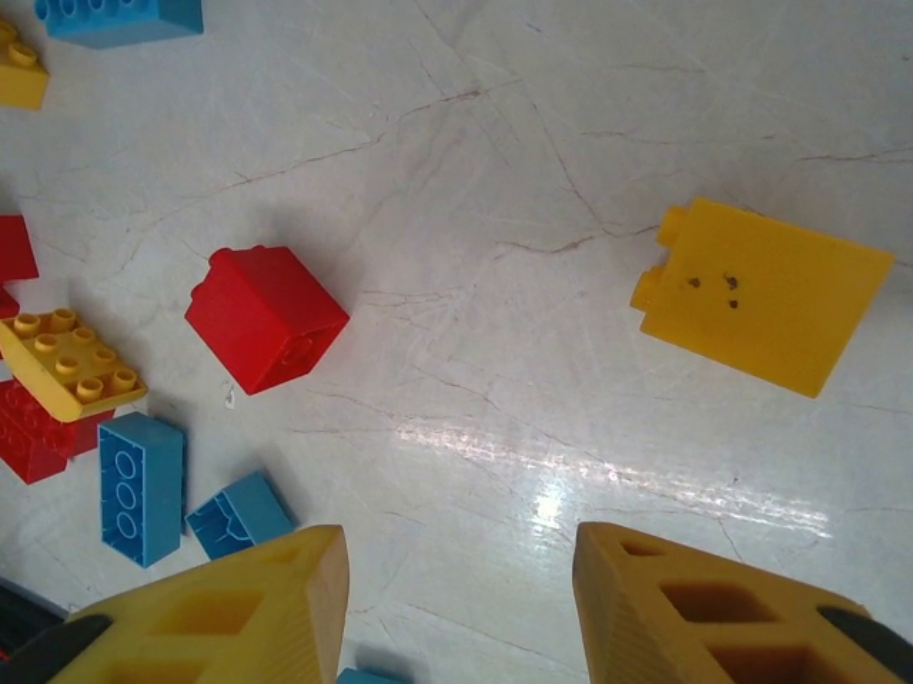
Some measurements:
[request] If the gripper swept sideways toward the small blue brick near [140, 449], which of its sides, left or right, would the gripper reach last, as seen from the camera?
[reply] left
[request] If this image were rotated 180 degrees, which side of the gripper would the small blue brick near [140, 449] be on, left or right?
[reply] right
